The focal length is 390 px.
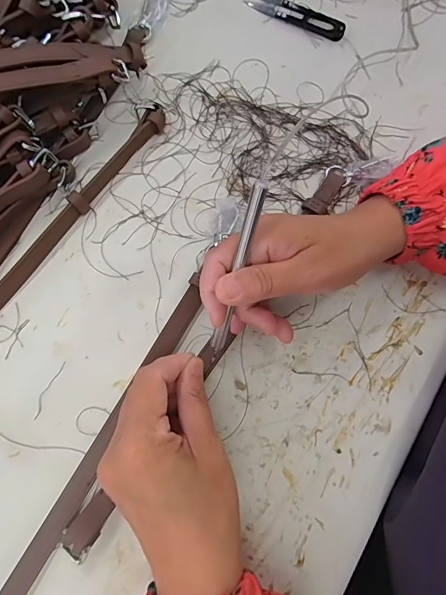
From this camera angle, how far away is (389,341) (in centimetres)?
30.8

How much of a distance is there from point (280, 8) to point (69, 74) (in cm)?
22.1

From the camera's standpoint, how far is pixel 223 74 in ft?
1.168

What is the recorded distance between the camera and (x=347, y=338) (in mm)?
310

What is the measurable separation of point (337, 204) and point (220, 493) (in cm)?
23.9

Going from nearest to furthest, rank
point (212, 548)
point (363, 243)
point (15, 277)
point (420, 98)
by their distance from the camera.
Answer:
1. point (212, 548)
2. point (363, 243)
3. point (15, 277)
4. point (420, 98)

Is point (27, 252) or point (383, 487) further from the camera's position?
point (27, 252)

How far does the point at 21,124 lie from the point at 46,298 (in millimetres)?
136

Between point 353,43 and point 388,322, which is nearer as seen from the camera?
point 388,322

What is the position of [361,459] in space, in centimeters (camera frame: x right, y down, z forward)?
(9.8, 11.4, 29.1)

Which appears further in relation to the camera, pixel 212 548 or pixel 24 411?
pixel 24 411

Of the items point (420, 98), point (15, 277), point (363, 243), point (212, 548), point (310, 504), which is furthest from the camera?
point (420, 98)

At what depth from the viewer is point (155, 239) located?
32.4 centimetres

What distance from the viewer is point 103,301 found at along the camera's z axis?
31.3cm

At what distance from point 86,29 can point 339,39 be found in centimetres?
23.5

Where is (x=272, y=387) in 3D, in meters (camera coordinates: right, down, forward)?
(0.037, 0.066, 0.303)

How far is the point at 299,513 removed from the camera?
0.283 m

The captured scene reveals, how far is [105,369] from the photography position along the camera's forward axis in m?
0.302

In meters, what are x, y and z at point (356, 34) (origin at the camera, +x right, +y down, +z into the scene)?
(0.130, -0.257, 0.366)

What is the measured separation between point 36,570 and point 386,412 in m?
0.264

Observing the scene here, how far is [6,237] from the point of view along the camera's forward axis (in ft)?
1.043

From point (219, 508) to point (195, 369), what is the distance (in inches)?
3.20

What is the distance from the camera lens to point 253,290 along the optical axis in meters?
0.244
